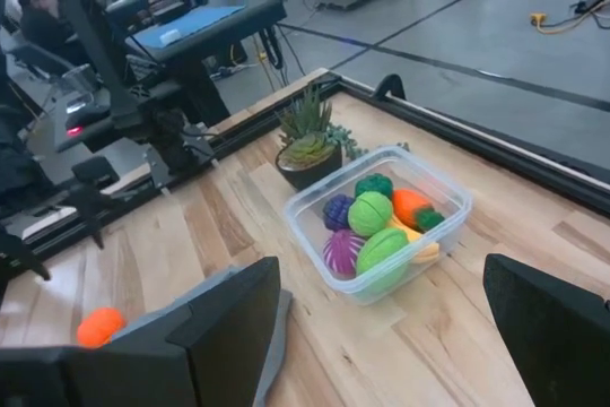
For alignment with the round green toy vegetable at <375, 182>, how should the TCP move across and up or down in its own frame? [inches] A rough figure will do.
right 1 inch, then down 3 inches
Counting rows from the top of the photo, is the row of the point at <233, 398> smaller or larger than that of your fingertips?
larger
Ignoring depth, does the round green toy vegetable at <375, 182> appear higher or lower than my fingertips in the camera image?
higher
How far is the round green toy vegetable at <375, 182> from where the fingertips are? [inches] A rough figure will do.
14 inches
